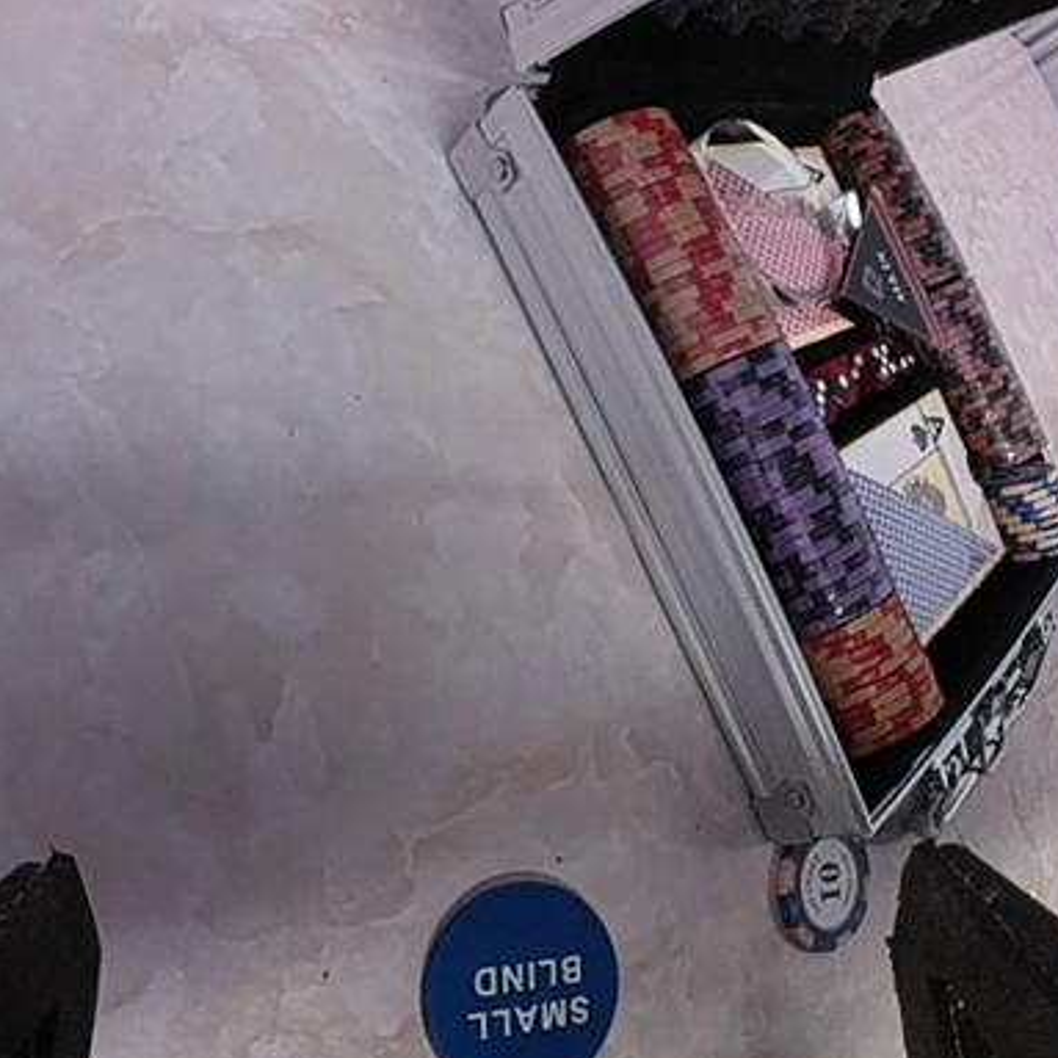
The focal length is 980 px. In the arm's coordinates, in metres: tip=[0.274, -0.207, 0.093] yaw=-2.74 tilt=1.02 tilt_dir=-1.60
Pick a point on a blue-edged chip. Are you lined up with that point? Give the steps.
Blue-edged chip: pixel (821, 877)
Going straight down, the gripper lands at: (223, 891)
Offset right in the picture ≈ 0.165 m
Offset up in the picture ≈ -0.005 m
Picture right, in the arm's axes = (cos(yaw), sin(yaw)) = (cos(-2.74), sin(-2.74)) = (-0.920, -0.391)
Picture up, in the arm's axes = (-sin(yaw), cos(yaw)) = (0.391, -0.920)
Move = offset right · picture right + offset up · picture up = 0.165 · (-0.920, -0.391) + (-0.005) · (0.391, -0.920) = (-0.154, -0.060) m
Goal = tip + move = (0.274, -0.207) + (-0.154, -0.060) = (0.120, -0.267) m
Distance to move = √((-0.154)² + (-0.060)²) = 0.165 m
Lined up (within 0.02 m)? 0.165 ≥ 0.02, so no
